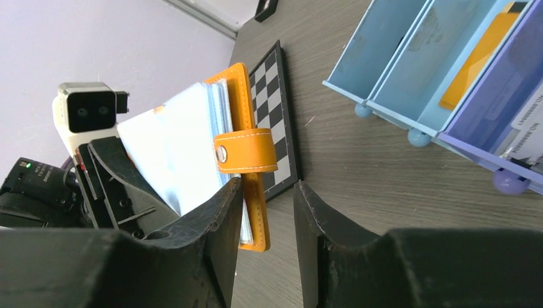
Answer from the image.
<question>How much more distant from the viewpoint is the spot at [153, 112] than the spot at [316, 201] (cm)?</question>
<answer>about 8.9 centimetres</answer>
<question>Distance from the spot at [475, 53] to the spot at [285, 45] (cm)?</question>
<answer>about 37.9 centimetres</answer>
<question>Let me know the depth of the spot at [123, 206]. Use cm.</question>
<answer>about 24.1 centimetres</answer>
<question>Compute the norm of the vector from the spot at [167, 17] to the spot at [123, 206]. Use cm.</question>
<answer>about 71.5 centimetres</answer>
